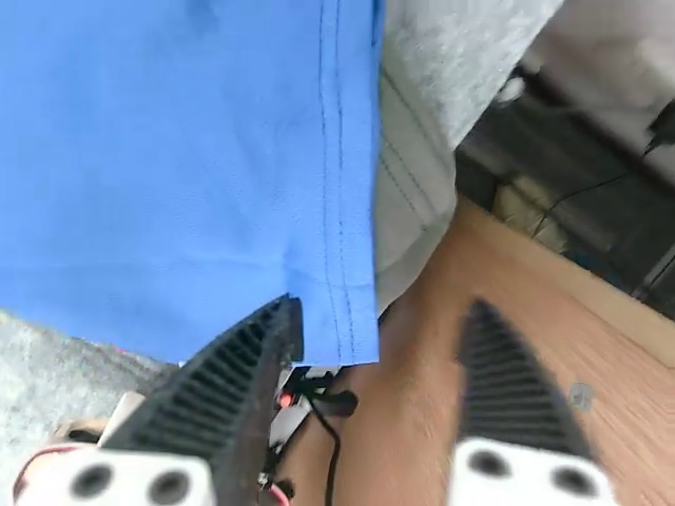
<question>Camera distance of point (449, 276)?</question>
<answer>Roughly 38.4 cm</answer>
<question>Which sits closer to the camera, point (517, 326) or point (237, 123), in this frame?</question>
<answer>Point (237, 123)</answer>
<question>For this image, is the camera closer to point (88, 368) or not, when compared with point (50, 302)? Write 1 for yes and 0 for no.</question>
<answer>0</answer>
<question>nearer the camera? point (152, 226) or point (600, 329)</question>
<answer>Point (152, 226)</answer>
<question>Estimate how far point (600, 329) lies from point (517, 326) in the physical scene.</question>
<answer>Roughly 5.3 cm</answer>
